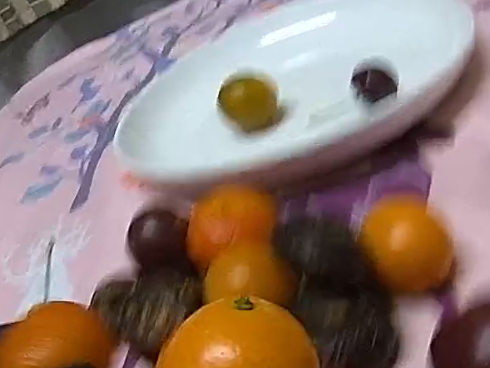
(1) Suppose the dark fruit located at [375, 83] and the yellow-green fruit located at [248, 100] switched positions. On which side of the dark fruit located at [375, 83] would the yellow-green fruit located at [248, 100] then be, left or right?
Solution: right
(2) Tallying items from right to left across the image, does the dark fruit located at [375, 83] get tallied before the yellow-green fruit located at [248, 100]?
Solution: yes
